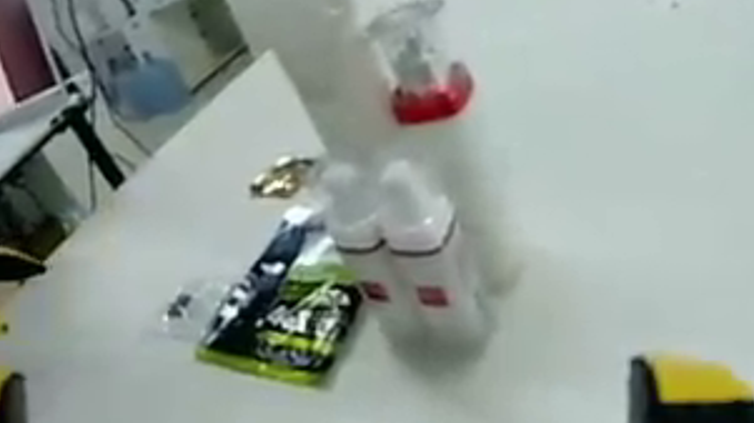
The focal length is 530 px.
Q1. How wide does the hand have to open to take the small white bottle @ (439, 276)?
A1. Close to 0.034 metres.

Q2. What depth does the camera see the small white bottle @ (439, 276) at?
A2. 0.229 metres from the camera.

